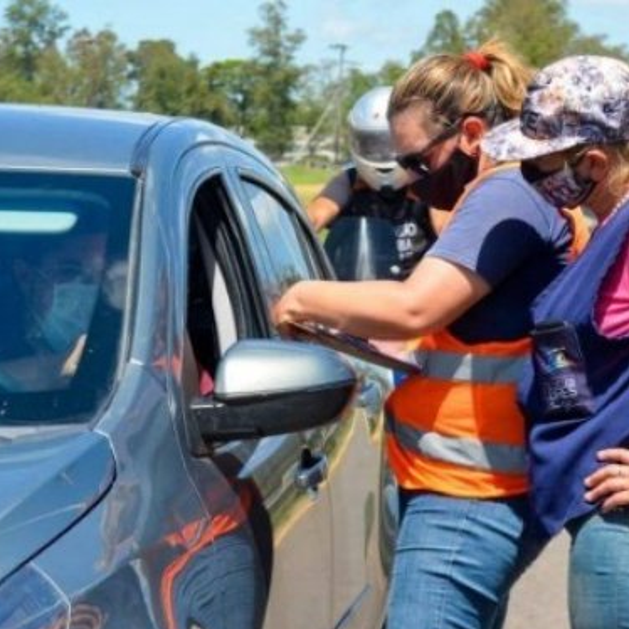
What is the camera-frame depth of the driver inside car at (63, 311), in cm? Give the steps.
Opposite edges: (61, 237), (53, 387)
Physical size parallel to the image plane ≈ 28.6 cm
Apparent size = sqrt((61 - 53)^2 + (387 - 237)^2) = 150 px
Focal length ≈ 1800 px
Depth = focal length * physical size / apparent size = 1800 * 28.6 / 150 = 343.2 cm
